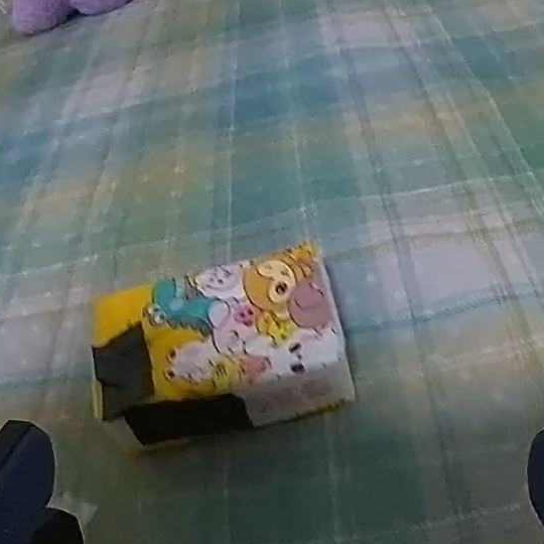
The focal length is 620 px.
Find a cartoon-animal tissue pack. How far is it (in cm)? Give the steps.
Position in the image: (230, 348)
Opposite edges: (94, 381), (338, 320)
Span in pixels = √((338 − 94)² + (381 − 320)²) = 252 px
Physical span ≈ 7.3 cm
Distance from the camera = focal length × physical span / span in pixels = 620 × 7.3 / 252 = 18.0 cm
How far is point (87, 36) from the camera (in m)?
0.45
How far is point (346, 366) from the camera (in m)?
0.16
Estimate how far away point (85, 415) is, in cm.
19.6
